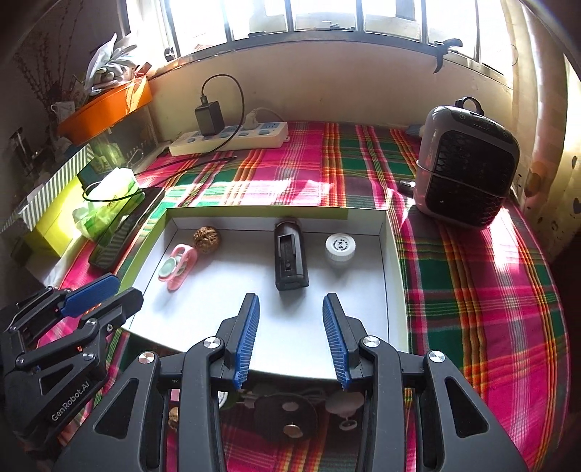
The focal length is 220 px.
Can you measure the white round cap seen at (340, 247) to the small heater seen at (468, 170)? Roughly is fine.
Answer:
154 mm.
Can you measure the shallow white tray seen at (392, 272) to the pale green disc seen at (167, 267)? Roughly is fine.
Answer:
199 mm.
Can you measure the brown walnut seen at (207, 239) to the spot at (136, 360)? Roughly is fine.
Answer:
159 mm.
Can you measure the spot at (122, 275) to the spot at (441, 232)? Roughly is fine.
Answer:
381 mm.
